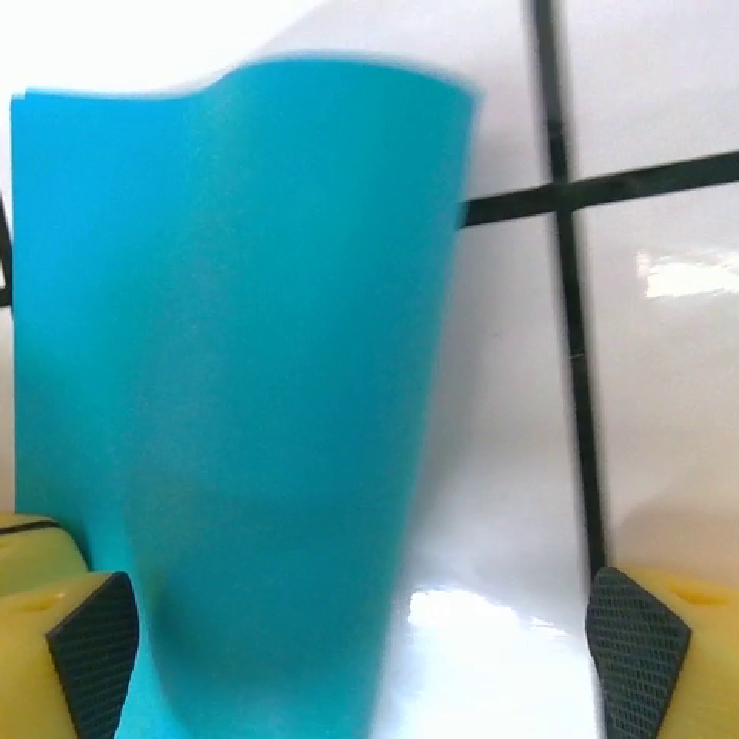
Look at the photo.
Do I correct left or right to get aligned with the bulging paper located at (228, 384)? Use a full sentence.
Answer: Relative to my fingers, the bulging paper is on my left.
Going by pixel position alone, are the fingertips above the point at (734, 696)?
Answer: Yes.
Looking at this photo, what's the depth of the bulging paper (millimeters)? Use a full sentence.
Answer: The range from the camera to the bulging paper is 87 millimetres.
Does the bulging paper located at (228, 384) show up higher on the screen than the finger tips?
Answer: Yes.
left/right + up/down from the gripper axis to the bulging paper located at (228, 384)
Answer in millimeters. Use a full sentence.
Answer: The sideways and vertical offset from the gripper's axis to the bulging paper located at (228, 384) is 19 millimetres left and 33 millimetres up.
